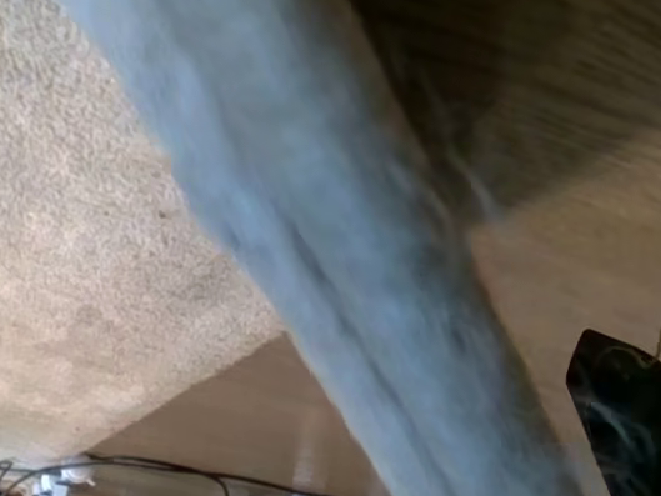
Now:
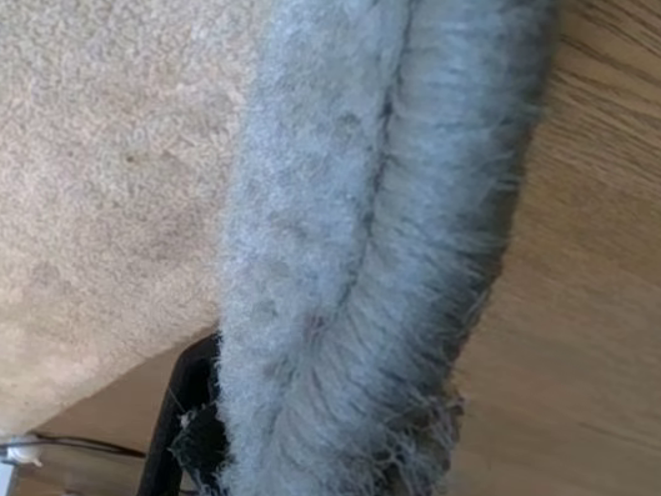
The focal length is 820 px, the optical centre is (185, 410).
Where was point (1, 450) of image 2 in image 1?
[56, 471]
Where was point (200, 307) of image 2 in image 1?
[240, 340]
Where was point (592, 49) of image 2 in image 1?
[598, 104]
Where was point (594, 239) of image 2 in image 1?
[619, 268]
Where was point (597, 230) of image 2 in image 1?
[622, 260]
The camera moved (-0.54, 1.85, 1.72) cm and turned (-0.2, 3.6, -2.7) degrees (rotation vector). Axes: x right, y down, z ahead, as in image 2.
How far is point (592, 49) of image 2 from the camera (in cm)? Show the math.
Match in image 1: (598, 104)
Lens distortion: too large to triangulate
Depth ≈ 24.7 cm
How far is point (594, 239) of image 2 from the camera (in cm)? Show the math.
Match in image 1: (619, 268)
Lens distortion: small
With the camera's turn undone = (619, 268) rotated by (0.2, -3.6, 2.7) degrees = (561, 288)
Disparity in y = 288 - 239 = 49 px
Pixels from centre = 288 - 410 = -122 px
Depth = (focal length * move down - pixels from centre * move ahead) / disparity = (820 * 1.85 - (-122) * 1.72) / 49 = (1517 - (-209.84)) / 49 = 1726.84 / 49 = 35.2 cm
